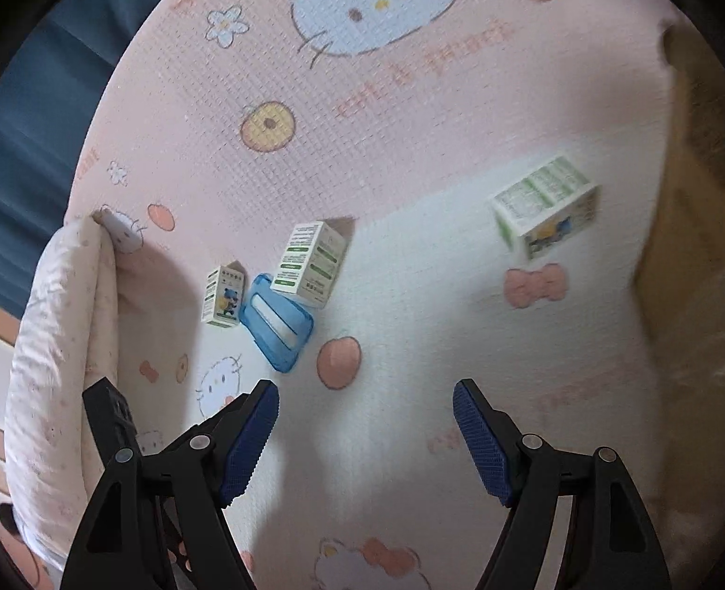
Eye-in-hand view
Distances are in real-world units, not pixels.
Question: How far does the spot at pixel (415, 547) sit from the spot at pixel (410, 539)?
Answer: 0.4 inches

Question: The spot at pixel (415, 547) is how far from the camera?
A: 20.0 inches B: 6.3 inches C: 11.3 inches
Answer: B

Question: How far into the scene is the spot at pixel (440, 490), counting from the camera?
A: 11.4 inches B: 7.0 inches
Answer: B

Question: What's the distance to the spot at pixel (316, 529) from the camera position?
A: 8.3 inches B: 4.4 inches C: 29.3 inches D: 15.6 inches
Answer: A

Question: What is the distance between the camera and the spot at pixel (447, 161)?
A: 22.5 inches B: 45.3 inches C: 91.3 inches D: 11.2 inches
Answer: D

